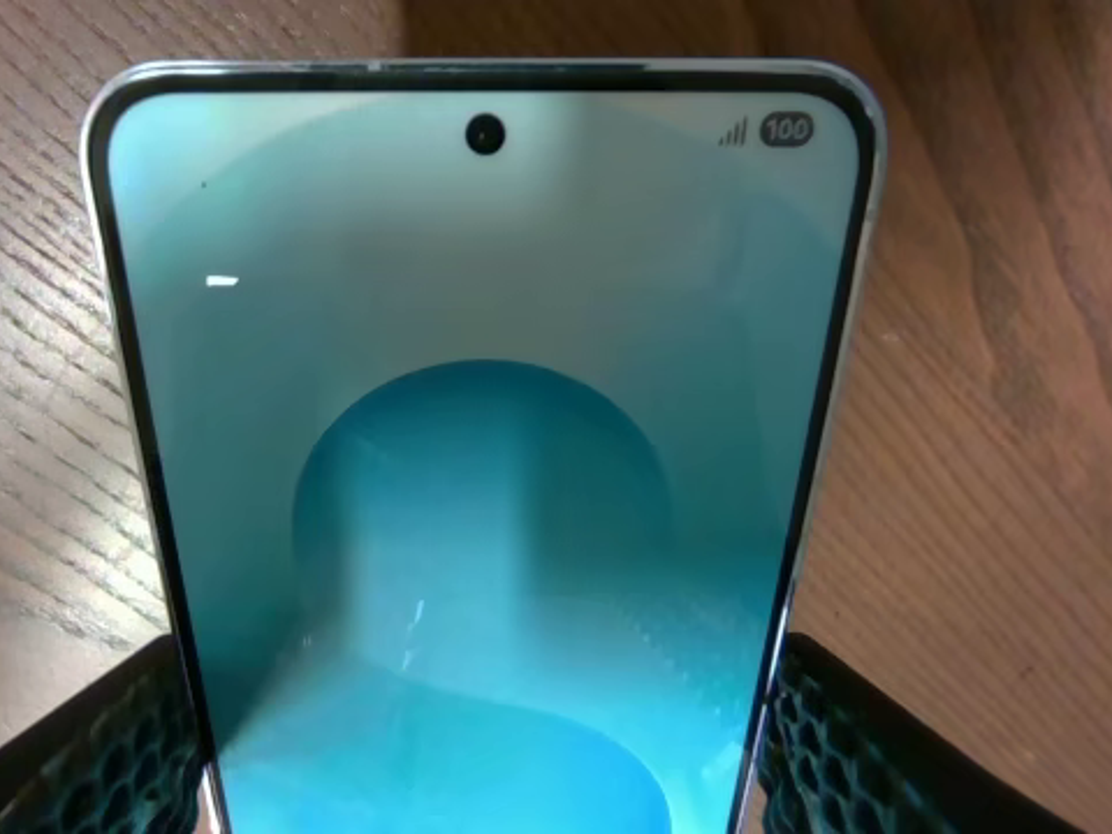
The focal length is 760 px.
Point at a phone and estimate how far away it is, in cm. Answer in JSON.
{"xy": [485, 274], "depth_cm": 6.8}
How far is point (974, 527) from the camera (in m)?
0.187
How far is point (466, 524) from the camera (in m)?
0.079
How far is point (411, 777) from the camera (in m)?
0.095
